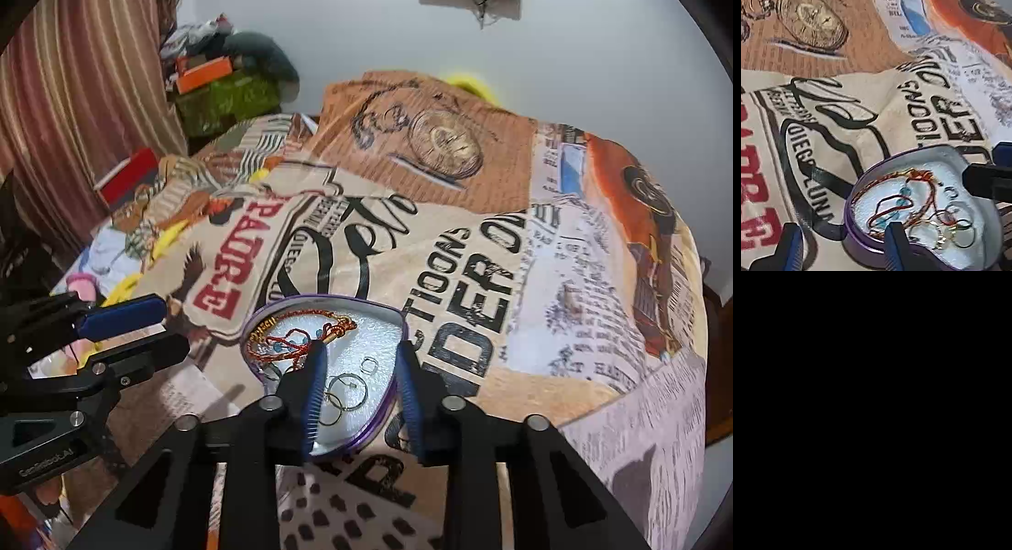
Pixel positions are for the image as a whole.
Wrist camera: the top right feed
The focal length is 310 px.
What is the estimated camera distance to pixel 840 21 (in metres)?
0.525

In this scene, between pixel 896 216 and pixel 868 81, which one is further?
pixel 868 81

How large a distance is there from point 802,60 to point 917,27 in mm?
308

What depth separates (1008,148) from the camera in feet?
0.611

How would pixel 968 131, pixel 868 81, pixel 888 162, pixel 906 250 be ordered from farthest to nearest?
pixel 868 81
pixel 968 131
pixel 888 162
pixel 906 250

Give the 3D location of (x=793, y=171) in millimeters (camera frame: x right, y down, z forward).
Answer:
(-58, 25, 214)

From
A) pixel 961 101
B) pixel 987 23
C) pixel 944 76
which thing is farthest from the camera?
pixel 987 23

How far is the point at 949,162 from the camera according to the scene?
223mm

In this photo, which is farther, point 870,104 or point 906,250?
point 870,104

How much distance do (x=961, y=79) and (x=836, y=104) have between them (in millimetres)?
167

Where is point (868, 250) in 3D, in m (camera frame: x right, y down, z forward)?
(-0.004, 0.066, 0.172)

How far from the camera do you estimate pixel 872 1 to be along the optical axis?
2.143ft

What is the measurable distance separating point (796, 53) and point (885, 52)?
0.516 ft

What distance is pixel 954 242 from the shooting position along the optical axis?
0.595ft

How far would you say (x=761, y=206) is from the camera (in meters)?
0.186

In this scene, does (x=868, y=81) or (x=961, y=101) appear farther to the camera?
(x=868, y=81)

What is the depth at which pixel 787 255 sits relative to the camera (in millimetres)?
94

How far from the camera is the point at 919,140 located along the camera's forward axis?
0.266m

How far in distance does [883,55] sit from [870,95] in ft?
0.622

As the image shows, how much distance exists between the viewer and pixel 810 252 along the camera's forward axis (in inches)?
7.23

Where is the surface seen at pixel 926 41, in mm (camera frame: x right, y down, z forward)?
(94, -173, 557)

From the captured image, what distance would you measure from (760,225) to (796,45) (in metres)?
0.321

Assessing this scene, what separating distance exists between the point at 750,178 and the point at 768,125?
51 millimetres
